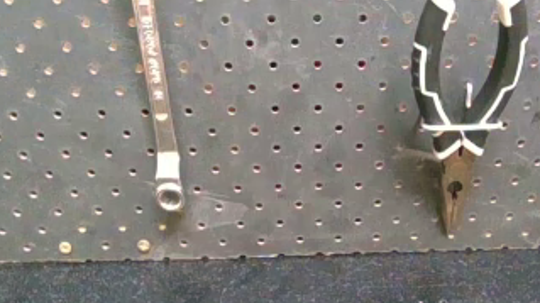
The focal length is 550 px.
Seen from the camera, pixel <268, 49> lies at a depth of 0.324 m.
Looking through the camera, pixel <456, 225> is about 0.361 m away.
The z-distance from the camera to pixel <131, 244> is 0.376 m.
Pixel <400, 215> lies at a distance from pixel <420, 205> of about 0.015 m.
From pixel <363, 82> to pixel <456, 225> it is 0.120 m.
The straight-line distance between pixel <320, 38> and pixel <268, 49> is 0.031 m.
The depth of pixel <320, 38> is 0.320 m.
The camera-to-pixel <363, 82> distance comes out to 0.328 m.
